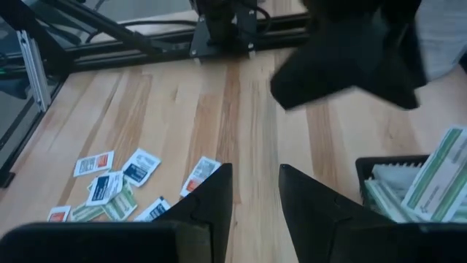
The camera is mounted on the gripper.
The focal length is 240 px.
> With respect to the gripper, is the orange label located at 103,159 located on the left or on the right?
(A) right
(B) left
(B)
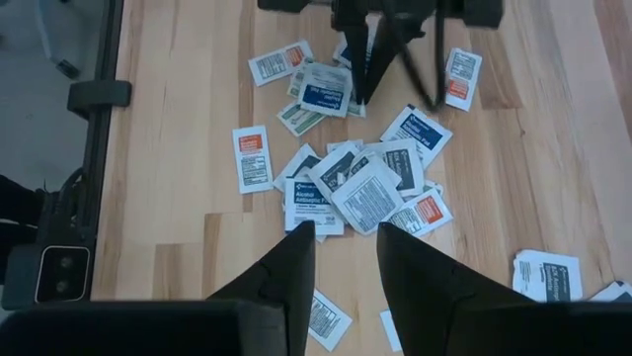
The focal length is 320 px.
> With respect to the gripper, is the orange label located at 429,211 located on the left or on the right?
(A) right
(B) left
(A)
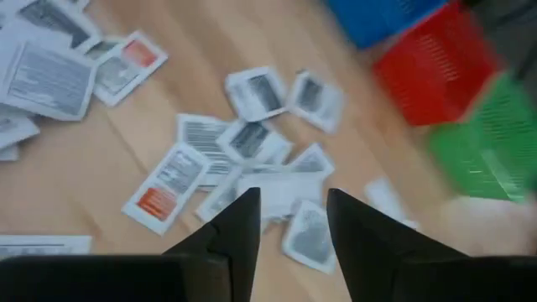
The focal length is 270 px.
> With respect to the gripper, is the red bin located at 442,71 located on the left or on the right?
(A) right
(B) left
(A)
